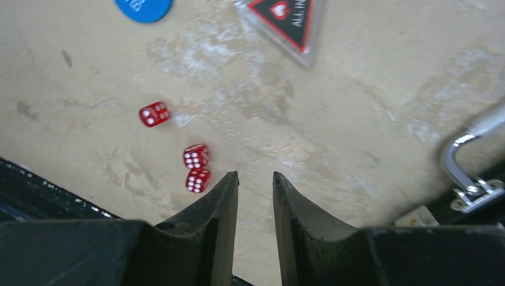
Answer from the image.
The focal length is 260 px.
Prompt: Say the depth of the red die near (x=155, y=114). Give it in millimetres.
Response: 213 millimeters

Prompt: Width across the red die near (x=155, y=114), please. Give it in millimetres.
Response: 22 millimeters

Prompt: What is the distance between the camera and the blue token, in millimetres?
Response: 197 millimeters

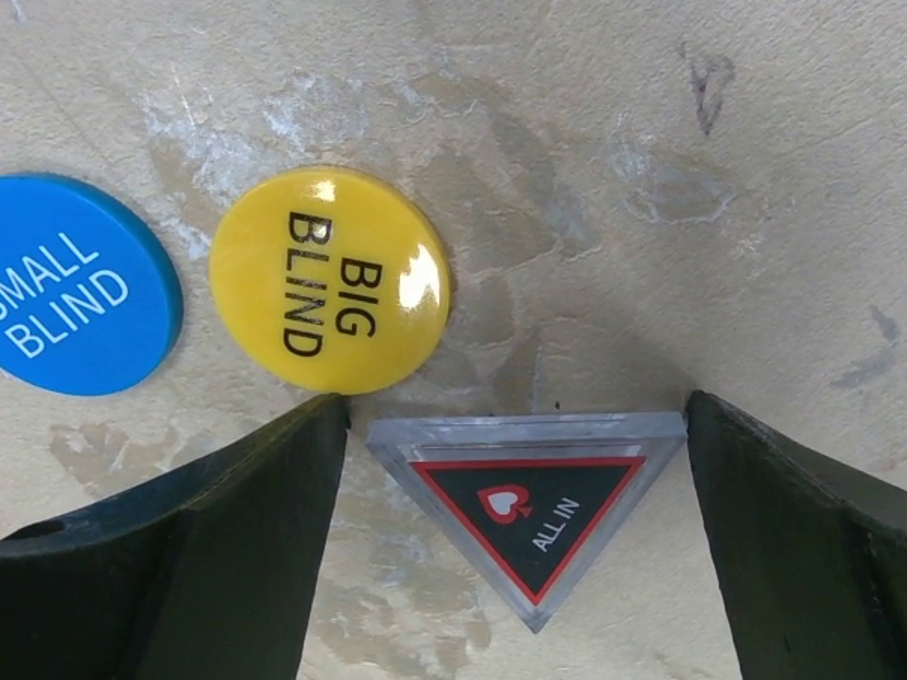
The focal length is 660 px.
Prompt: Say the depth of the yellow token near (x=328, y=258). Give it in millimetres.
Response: 132 millimeters

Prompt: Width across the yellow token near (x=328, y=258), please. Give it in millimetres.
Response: 49 millimeters

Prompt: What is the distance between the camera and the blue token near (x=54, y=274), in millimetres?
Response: 135 millimeters

